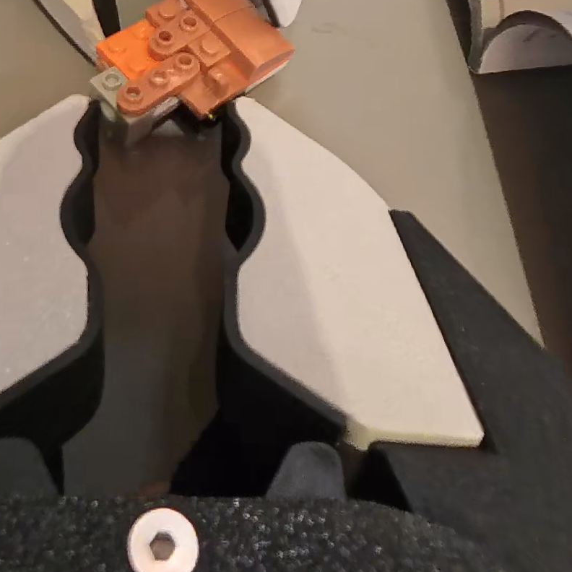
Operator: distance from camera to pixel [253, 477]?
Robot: About 0.153 meters from the camera.
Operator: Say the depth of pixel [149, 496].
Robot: 0.148 meters.
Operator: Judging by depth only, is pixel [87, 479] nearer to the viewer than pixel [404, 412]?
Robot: No
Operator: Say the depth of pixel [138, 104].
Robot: It's roughly 0.126 meters from the lens.
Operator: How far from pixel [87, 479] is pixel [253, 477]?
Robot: Looks like 0.039 meters.
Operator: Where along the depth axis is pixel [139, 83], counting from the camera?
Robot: It's 0.128 meters away.
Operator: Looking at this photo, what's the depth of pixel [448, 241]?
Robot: It's 0.168 meters away.
